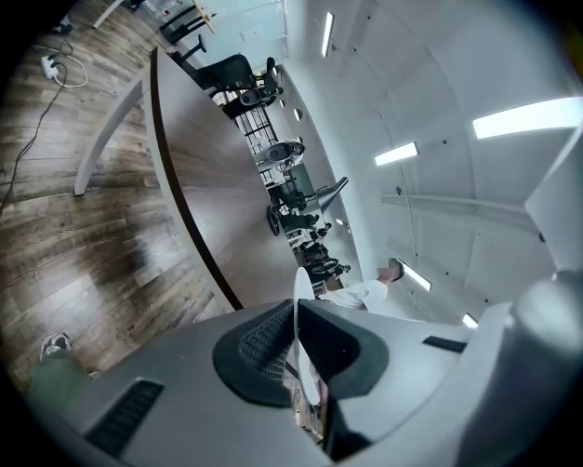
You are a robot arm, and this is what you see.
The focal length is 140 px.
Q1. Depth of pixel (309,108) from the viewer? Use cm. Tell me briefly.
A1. 325 cm or so.

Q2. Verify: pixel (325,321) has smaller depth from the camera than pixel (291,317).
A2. Yes.

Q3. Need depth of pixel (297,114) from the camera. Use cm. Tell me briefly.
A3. I'd say 406 cm.

